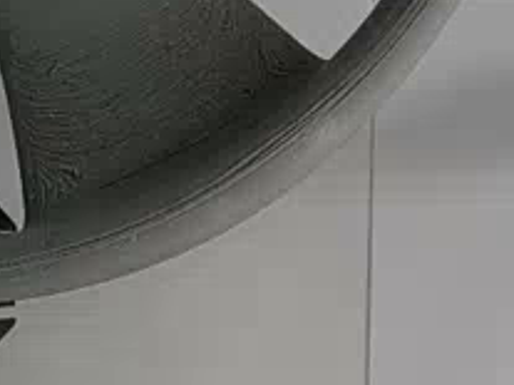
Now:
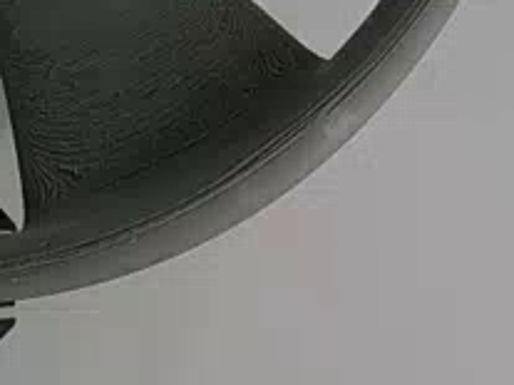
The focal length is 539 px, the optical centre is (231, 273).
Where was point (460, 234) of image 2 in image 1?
out of view
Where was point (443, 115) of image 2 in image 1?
out of view
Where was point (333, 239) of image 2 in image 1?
out of view
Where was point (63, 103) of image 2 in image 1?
moved
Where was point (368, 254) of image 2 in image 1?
out of view
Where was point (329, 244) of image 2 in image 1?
out of view
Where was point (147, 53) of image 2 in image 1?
moved
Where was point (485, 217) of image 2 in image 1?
out of view
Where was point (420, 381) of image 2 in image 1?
out of view
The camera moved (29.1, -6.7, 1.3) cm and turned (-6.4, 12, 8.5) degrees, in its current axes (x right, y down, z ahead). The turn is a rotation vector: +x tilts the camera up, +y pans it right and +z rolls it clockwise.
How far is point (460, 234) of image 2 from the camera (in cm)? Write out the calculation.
Match in image 1: out of view, so can't triangulate
Depth ≈ 36.2 cm
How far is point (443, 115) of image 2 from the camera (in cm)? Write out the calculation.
Match in image 1: out of view, so can't triangulate
Depth ≈ 35.5 cm
